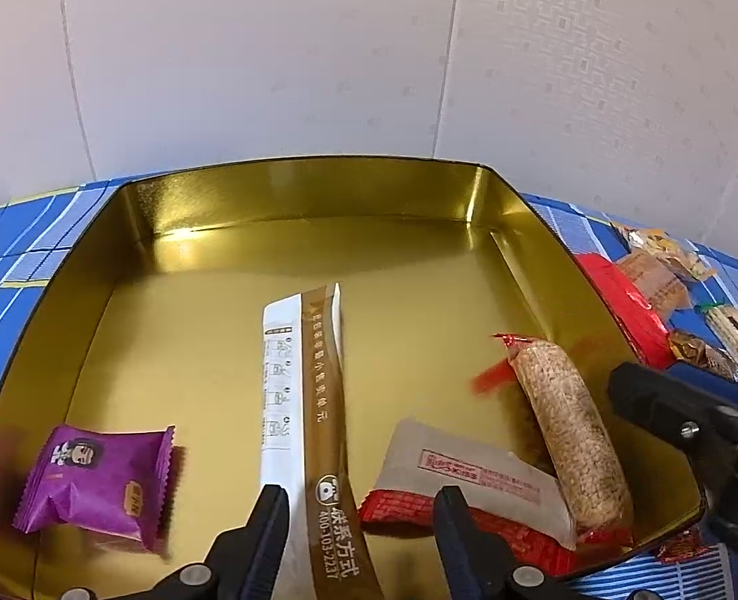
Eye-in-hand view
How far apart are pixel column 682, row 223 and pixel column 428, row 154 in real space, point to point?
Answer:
345 mm.
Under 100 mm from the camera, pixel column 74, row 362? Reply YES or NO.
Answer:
NO.
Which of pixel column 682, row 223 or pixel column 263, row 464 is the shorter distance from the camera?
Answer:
Pixel column 263, row 464.
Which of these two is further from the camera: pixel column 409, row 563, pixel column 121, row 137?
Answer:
Pixel column 121, row 137.
